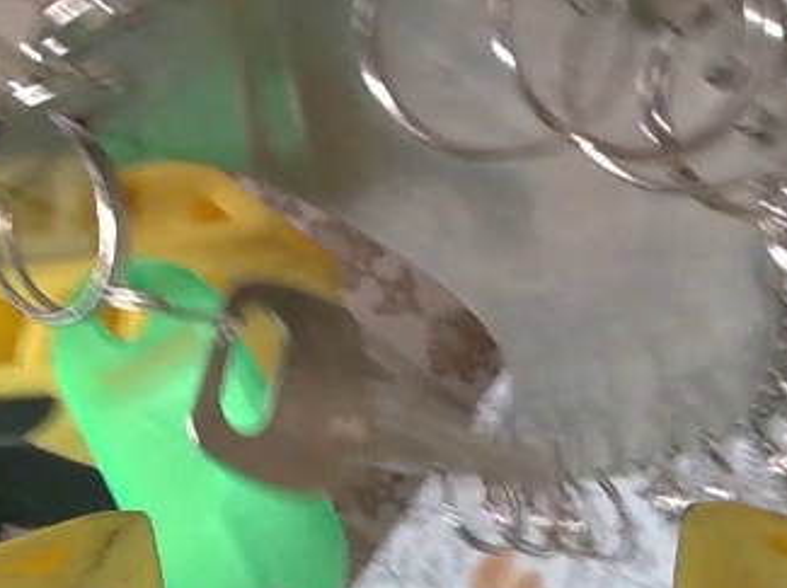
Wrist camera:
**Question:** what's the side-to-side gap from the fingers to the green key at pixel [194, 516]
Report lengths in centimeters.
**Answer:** Approximately 2.6 cm to the left.

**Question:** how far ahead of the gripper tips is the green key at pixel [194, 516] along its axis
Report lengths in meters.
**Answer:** 0.015 m ahead.

